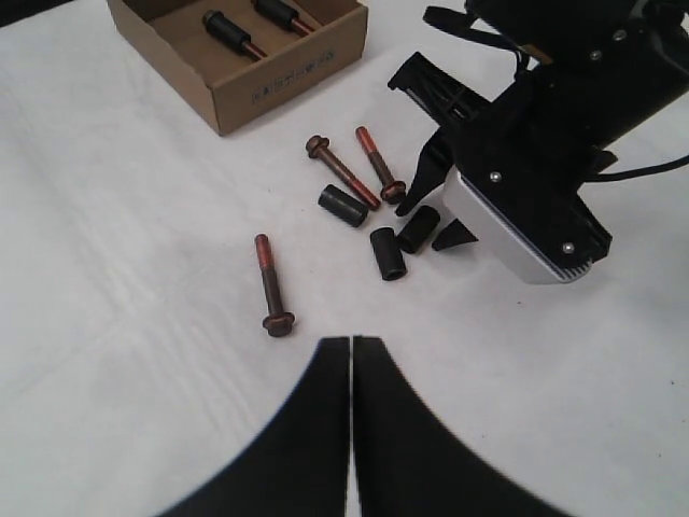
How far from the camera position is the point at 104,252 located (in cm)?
34.7

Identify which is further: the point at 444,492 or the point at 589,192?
the point at 589,192

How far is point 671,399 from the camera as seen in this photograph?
13.13 inches

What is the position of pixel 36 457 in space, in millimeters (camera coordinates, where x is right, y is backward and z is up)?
(-164, -285, -118)

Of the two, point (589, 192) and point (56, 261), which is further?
point (589, 192)

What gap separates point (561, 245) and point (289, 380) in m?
0.17

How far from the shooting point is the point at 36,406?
0.30m

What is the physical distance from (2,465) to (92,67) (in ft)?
0.96

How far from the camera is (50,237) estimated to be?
1.145 feet

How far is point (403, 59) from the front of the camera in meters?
0.46

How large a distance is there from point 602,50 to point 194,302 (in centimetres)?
26.0

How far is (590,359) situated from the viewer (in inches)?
13.48

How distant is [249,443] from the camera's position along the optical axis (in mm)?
298

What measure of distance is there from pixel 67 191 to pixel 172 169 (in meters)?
0.07

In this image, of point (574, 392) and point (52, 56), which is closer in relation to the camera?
point (574, 392)

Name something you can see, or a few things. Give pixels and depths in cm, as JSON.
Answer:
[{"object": "lone bolt", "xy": [272, 285], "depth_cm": 33.3}]

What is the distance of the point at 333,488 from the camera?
0.210ft

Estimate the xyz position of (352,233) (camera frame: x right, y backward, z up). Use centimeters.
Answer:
(0.5, -37.2, 0.1)
